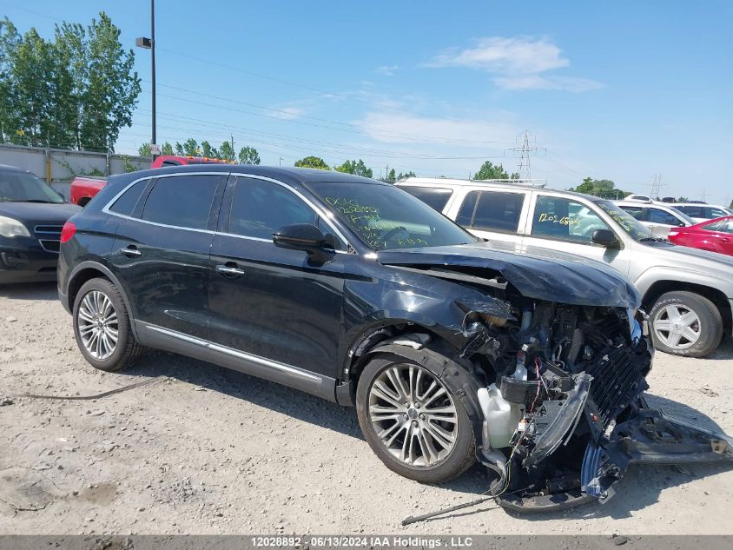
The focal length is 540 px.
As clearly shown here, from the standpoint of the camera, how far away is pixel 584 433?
3042 mm

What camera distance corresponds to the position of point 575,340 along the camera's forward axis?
10.9 feet

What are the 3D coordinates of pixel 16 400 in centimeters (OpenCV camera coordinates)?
(-266, 95, 412)

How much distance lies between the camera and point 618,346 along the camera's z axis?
3.58m

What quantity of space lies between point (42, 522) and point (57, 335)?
11.4ft

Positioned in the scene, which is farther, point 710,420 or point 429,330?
point 710,420

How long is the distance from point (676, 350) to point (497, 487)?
4.45m

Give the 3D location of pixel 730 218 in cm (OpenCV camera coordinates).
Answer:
(755, -117, 1127)

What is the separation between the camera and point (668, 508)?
10.0 feet

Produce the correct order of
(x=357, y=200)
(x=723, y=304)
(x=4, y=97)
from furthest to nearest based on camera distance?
(x=4, y=97) → (x=723, y=304) → (x=357, y=200)

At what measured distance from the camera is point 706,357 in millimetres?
6242

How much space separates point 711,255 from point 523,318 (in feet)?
15.3

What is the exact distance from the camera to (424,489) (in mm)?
3174

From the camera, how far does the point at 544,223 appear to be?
6908 mm

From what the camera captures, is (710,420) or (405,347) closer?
(405,347)

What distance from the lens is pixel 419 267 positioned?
328 cm

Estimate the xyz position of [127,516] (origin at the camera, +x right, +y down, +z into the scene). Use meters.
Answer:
(-1.24, 1.26, 2.83)

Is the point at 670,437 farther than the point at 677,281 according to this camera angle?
No

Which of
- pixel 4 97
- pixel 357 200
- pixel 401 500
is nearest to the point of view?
pixel 401 500

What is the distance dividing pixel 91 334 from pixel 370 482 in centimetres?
302

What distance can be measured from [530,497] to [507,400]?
1.72 feet

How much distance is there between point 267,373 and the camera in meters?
3.77

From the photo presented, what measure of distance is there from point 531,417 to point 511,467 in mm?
279
